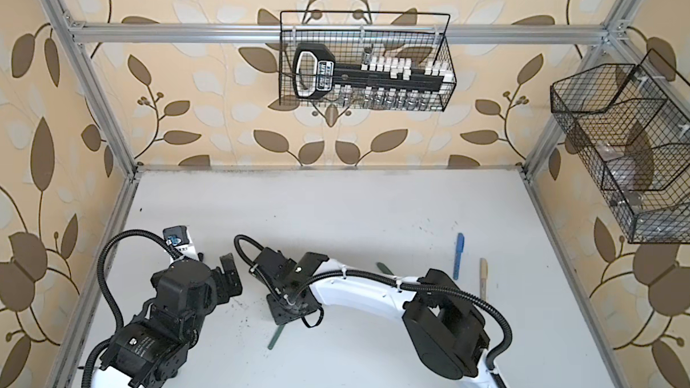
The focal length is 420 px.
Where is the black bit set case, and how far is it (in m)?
(374, 82), 0.846 m
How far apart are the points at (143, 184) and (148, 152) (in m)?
0.100
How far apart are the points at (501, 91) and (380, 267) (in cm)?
54.3
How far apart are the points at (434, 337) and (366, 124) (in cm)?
72.1
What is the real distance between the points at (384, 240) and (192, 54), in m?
0.652
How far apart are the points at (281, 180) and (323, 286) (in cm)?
61.6
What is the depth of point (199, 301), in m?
0.569
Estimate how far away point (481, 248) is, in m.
1.042
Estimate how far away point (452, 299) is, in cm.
56.8
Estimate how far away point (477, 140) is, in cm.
118.0
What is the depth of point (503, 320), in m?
0.501
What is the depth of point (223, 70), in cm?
101.3
